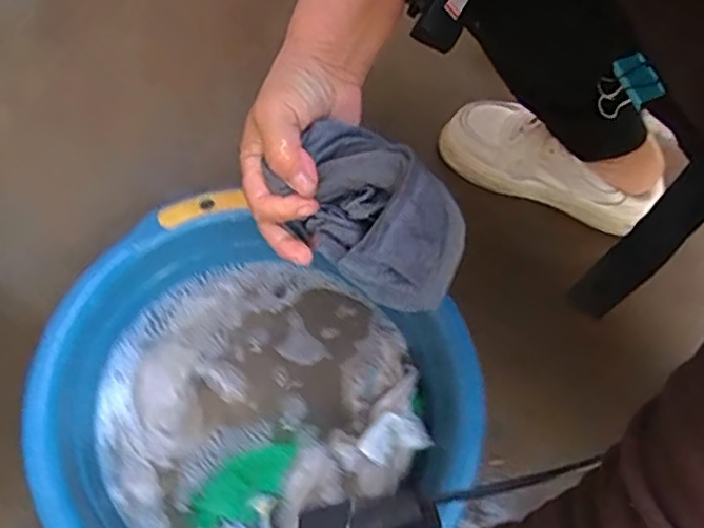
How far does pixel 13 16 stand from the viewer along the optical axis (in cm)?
79.0

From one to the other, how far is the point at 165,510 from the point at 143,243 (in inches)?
8.50

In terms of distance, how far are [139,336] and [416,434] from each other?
256mm

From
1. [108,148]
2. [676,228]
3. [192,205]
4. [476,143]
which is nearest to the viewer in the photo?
[676,228]

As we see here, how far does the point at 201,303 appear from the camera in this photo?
59.7 centimetres

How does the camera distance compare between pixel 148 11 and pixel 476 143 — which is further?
pixel 148 11

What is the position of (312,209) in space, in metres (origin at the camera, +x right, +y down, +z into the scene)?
(-0.024, -0.032, 0.390)

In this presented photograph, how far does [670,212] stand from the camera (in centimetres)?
39.5

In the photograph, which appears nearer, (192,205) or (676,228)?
(676,228)

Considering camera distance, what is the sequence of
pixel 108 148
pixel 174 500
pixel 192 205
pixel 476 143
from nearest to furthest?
pixel 174 500 → pixel 192 205 → pixel 476 143 → pixel 108 148

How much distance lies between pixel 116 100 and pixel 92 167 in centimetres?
9.5

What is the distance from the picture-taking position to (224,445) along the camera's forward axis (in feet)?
1.775

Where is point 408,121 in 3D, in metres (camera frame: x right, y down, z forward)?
(0.073, -0.182, 0.832)

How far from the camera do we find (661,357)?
2.353 ft

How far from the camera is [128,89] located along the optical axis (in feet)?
2.818

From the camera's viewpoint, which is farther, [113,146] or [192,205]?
[113,146]

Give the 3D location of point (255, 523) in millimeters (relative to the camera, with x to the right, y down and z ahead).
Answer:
(-76, 203, 510)

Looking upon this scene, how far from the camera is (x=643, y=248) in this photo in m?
0.428

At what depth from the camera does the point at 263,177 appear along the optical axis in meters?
0.405

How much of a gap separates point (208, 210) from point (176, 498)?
0.236 metres

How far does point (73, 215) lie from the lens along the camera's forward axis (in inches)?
32.48

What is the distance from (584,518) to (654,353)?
55.5 centimetres

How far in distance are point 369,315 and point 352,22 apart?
28.2 cm
